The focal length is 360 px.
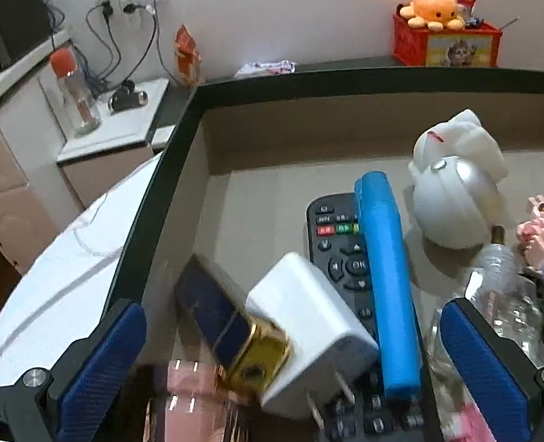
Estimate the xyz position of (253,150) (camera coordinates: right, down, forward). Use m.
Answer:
(-0.013, -0.047, 0.234)

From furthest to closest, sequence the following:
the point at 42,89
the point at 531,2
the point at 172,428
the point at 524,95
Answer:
1. the point at 531,2
2. the point at 42,89
3. the point at 524,95
4. the point at 172,428

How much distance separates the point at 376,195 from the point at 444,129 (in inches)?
2.21

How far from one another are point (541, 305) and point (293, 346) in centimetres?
10.5

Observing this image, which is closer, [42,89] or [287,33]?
[42,89]

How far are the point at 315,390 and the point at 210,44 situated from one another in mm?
1146

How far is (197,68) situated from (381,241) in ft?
3.42

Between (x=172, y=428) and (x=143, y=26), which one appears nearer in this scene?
(x=172, y=428)

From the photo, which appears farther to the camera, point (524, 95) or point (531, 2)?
point (531, 2)

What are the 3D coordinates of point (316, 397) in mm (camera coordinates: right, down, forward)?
(14, 58, 107)

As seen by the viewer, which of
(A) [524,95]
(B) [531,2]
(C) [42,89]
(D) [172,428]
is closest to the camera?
(D) [172,428]

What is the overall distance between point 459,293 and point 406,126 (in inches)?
5.02

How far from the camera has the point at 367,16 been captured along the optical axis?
1001mm

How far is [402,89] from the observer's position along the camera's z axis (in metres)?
0.21

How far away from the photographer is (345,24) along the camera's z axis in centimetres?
101.9

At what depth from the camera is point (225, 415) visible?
3.86 inches

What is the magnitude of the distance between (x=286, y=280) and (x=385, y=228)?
42 millimetres

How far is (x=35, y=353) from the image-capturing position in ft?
0.51

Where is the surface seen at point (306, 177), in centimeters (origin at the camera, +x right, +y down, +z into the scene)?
(2.1, -2.7, 22.1)

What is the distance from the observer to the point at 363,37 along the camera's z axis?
105.5 centimetres

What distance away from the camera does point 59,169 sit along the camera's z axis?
2.901 ft

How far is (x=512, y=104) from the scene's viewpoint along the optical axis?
7.90 inches

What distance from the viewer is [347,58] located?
111.0 centimetres
